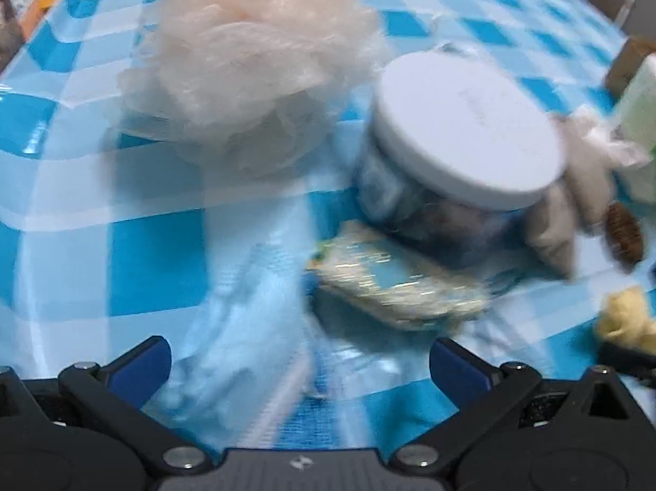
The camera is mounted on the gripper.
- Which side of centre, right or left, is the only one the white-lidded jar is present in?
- right
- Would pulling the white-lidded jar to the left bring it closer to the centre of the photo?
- yes
